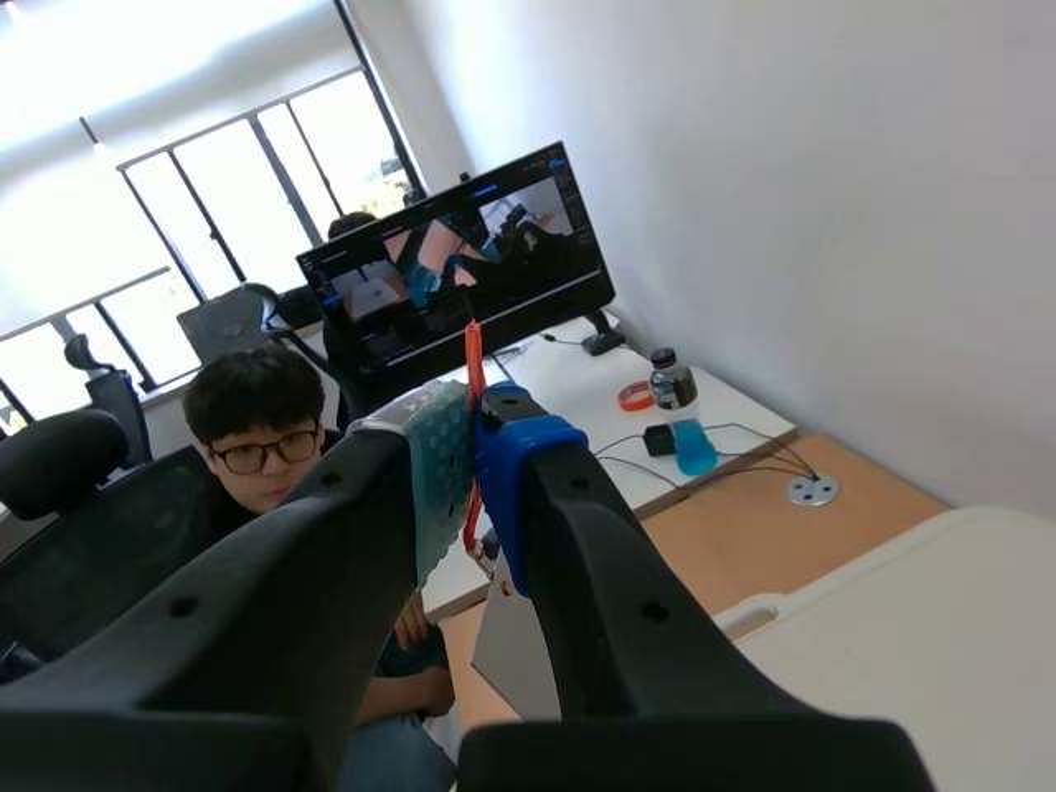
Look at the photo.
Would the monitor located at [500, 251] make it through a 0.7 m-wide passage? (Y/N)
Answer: Y
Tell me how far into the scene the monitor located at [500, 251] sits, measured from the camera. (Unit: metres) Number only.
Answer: 1.42
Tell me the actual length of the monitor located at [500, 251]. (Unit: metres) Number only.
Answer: 0.60
